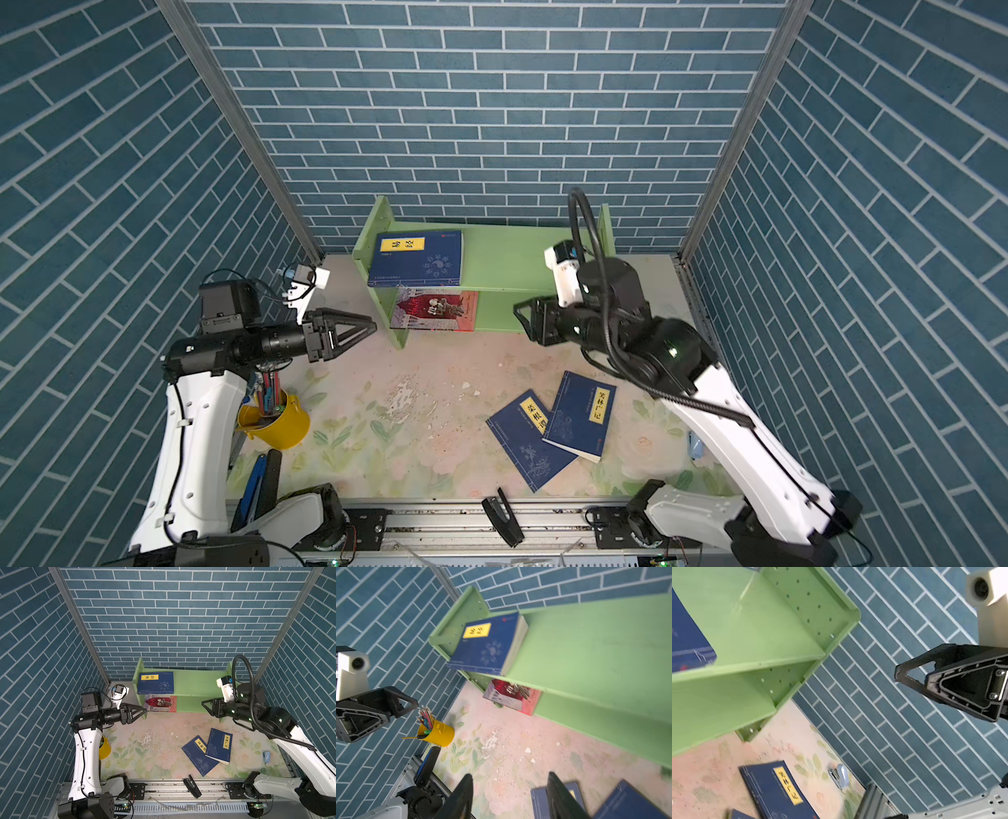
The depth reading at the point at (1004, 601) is 29.9 cm.
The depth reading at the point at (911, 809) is 93.3 cm.
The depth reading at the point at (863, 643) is 87.5 cm.
